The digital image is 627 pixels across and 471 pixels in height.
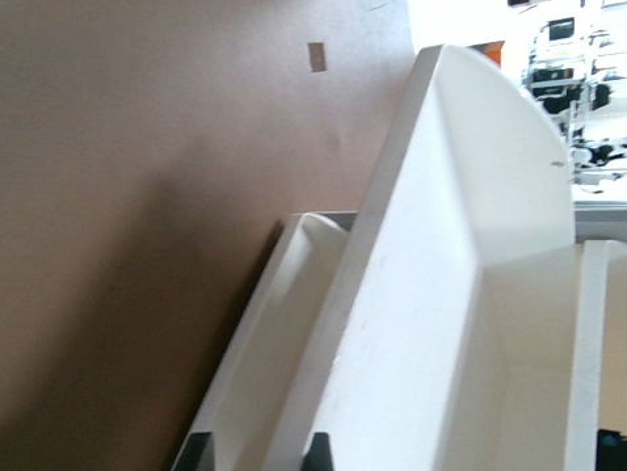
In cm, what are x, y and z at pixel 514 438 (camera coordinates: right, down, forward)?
(13.9, 14.0, 34.7)

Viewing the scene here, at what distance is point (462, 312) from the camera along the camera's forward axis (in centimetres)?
31.8

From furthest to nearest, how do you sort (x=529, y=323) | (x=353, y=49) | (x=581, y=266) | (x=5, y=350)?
(x=353, y=49) > (x=529, y=323) > (x=581, y=266) > (x=5, y=350)

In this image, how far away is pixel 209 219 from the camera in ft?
1.080

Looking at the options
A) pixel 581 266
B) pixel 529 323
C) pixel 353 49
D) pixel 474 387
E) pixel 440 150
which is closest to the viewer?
pixel 440 150

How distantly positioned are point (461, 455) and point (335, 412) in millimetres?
143

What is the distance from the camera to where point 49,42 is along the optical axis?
0.230 meters

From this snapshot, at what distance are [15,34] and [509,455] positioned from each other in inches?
14.64

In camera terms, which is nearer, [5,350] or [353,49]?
[5,350]

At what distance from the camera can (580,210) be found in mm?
315

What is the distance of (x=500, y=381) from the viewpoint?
36.9 cm

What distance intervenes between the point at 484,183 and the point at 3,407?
270 mm

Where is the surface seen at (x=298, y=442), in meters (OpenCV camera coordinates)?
(-0.004, 0.057, 0.136)

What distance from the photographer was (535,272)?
0.329m

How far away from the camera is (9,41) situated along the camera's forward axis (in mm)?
213

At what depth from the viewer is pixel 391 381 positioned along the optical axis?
0.242m

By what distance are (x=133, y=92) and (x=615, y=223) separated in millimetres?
286

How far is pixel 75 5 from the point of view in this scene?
0.242 meters

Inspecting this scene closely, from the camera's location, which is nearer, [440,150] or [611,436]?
[440,150]

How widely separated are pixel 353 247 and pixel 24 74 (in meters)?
0.164

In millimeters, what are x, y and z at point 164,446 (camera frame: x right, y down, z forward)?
(-89, 126, 291)

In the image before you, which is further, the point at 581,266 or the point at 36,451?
the point at 581,266

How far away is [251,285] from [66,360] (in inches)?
6.10
